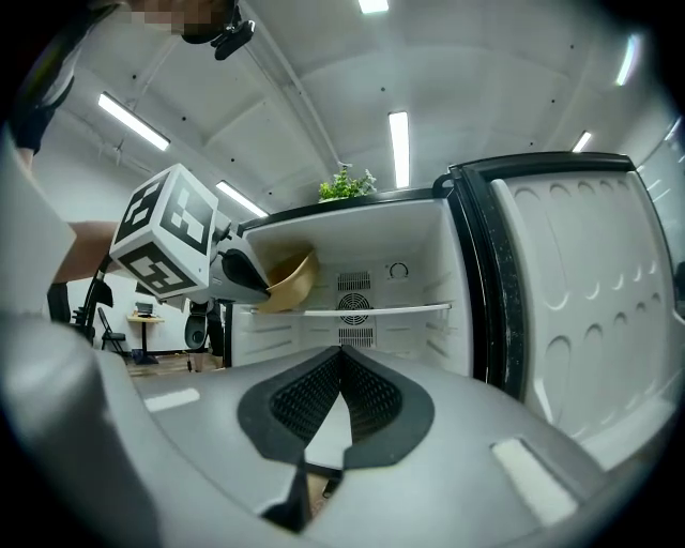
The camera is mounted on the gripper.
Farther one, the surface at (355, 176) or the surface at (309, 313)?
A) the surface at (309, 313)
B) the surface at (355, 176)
B
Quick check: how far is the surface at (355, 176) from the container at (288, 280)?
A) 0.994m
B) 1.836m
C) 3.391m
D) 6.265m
C
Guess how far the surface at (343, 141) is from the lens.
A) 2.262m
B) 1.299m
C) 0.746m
A
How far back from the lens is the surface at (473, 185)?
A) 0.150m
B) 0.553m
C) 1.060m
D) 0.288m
A
